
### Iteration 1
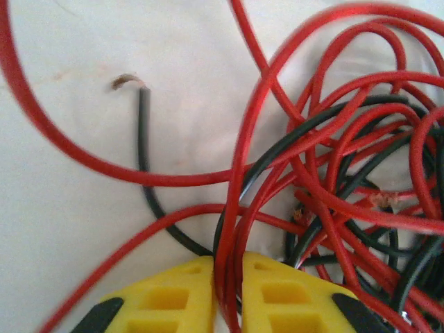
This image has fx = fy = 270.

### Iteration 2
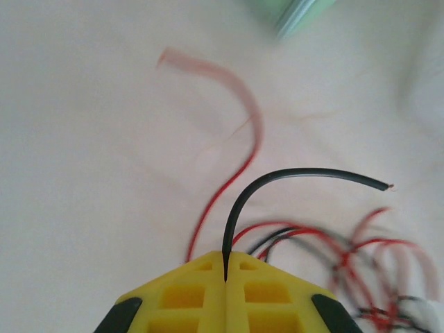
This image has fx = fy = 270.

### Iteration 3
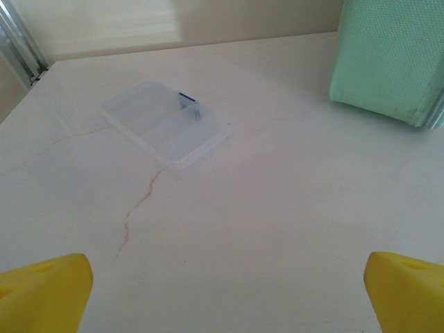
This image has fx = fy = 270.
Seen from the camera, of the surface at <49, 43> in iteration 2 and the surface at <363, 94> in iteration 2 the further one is the surface at <363, 94> in iteration 2.
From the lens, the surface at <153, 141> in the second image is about 20.5 cm away.
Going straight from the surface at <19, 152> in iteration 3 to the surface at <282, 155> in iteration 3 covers 24.9 cm.
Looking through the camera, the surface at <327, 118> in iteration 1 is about 9.2 cm away.
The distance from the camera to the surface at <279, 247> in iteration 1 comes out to 10.5 cm.
